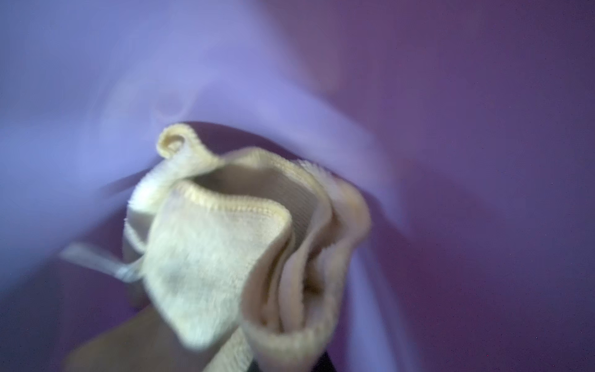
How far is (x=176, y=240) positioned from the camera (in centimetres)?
8.4

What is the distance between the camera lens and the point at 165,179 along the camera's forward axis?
0.279 feet

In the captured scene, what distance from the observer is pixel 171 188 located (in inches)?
3.35

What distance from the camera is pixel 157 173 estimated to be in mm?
85

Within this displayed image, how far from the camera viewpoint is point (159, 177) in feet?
0.28

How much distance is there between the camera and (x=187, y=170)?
8.3 centimetres

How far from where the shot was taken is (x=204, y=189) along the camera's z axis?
83 millimetres

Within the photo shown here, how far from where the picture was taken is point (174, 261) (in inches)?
3.39

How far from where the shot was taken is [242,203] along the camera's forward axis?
79mm
